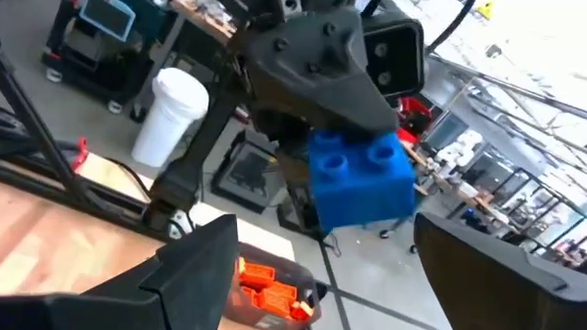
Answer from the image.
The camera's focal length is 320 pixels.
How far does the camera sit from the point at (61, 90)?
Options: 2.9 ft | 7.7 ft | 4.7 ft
7.7 ft
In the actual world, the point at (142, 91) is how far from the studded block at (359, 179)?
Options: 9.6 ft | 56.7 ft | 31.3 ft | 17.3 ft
9.6 ft
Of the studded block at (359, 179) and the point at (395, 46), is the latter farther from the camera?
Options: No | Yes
Yes
